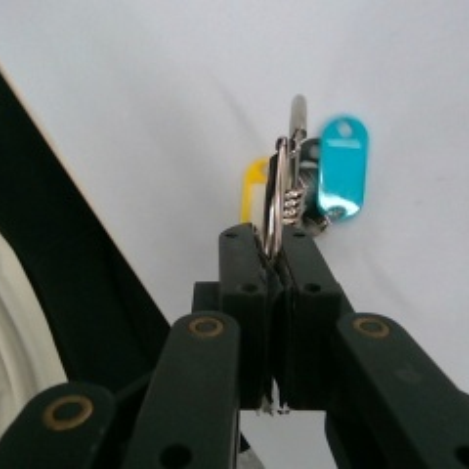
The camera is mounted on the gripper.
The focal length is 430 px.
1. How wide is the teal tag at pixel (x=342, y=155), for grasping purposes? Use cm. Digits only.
2.1
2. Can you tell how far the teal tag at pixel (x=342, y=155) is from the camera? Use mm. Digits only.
186
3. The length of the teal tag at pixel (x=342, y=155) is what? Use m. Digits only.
0.047
